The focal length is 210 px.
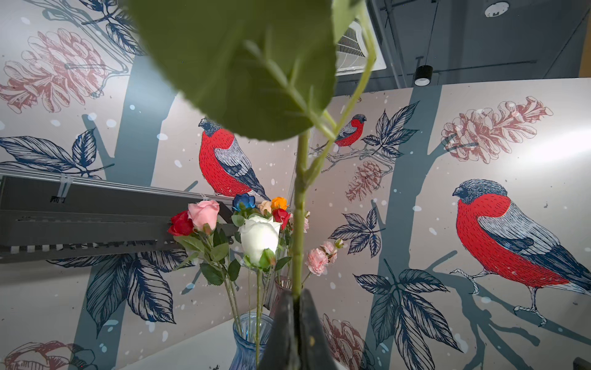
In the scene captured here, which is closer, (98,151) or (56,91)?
(56,91)

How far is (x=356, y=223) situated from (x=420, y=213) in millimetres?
218

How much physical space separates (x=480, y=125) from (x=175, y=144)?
35.00 inches

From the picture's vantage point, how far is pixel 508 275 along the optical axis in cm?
55.2

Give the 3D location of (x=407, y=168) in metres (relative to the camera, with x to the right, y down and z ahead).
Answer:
(0.393, -0.038, 0.719)

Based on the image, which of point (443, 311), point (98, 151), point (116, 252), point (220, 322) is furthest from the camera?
point (220, 322)

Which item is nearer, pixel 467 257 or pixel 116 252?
pixel 116 252

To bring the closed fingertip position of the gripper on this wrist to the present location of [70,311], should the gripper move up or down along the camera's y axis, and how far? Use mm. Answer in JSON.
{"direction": "down", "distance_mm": 213}

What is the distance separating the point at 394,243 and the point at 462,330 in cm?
26.7

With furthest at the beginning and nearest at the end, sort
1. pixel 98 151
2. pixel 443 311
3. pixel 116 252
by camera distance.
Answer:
pixel 443 311 → pixel 98 151 → pixel 116 252

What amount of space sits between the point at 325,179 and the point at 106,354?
0.821m

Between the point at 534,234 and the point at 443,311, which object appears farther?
the point at 443,311

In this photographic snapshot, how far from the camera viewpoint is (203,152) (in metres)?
0.640

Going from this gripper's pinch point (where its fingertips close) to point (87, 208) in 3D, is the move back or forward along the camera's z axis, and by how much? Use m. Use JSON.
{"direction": "forward", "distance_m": 0.311}

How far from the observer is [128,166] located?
49.6cm

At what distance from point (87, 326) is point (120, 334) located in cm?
8.0

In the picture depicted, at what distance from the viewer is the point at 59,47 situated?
1.266 ft

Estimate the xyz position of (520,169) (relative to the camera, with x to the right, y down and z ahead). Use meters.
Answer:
(0.617, -0.028, 0.564)

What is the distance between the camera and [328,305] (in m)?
0.822

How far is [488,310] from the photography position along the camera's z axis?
56.3cm

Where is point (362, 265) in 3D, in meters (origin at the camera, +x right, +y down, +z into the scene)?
(0.251, 0.294, 0.764)

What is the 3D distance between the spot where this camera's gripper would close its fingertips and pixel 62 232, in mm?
398

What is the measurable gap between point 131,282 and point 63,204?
0.841 ft

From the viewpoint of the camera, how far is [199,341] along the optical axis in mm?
652

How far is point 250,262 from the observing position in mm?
241

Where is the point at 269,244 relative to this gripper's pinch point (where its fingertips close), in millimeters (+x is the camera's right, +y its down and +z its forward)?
(-29, 21, 156)

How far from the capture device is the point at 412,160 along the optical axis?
0.714m
